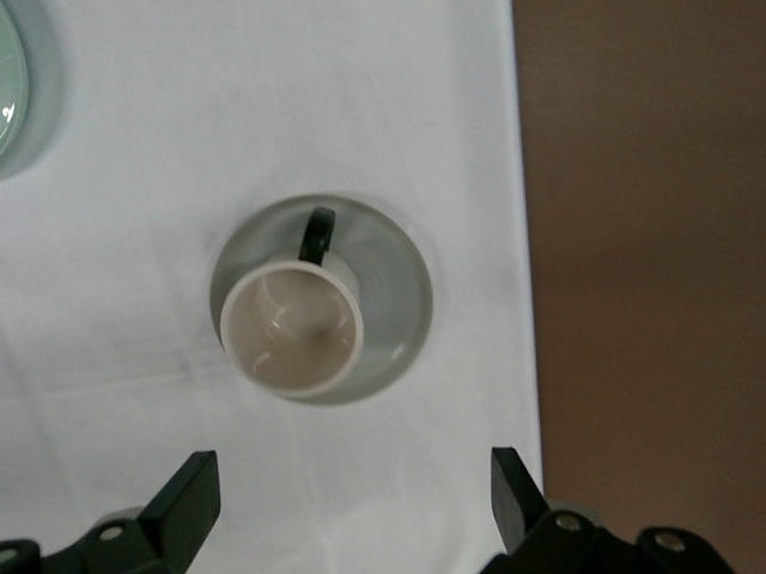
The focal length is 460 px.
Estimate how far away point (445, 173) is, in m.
0.35
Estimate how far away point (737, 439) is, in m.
0.43
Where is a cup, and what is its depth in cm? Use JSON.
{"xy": [291, 316], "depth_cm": 37.7}
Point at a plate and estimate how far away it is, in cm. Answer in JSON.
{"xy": [384, 257], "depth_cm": 36.8}
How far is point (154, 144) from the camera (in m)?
0.34
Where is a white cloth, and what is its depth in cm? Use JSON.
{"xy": [208, 110], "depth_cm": 33.7}
